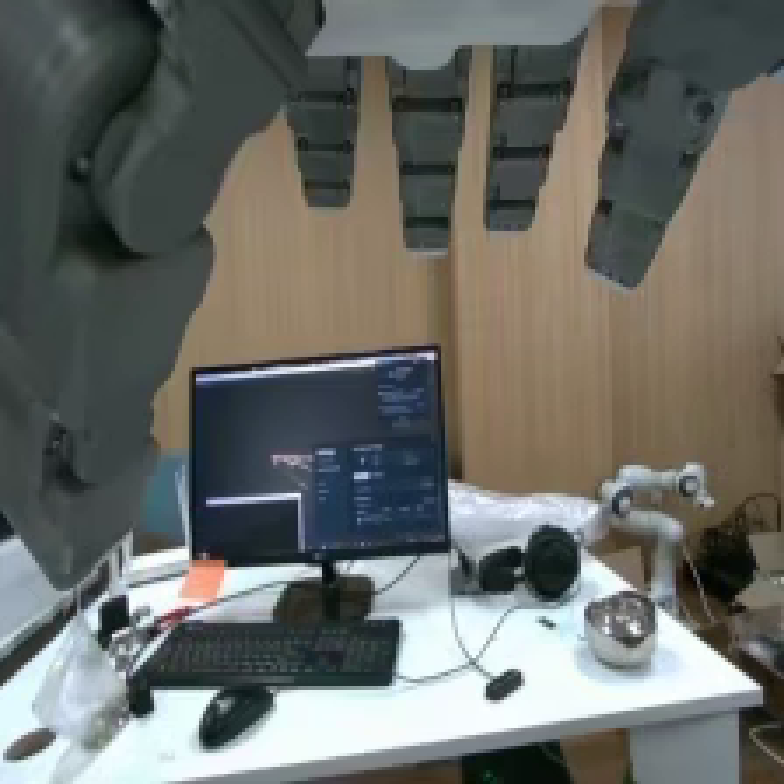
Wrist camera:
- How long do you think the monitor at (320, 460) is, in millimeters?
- 539 mm
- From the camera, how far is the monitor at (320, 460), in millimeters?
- 1017 mm
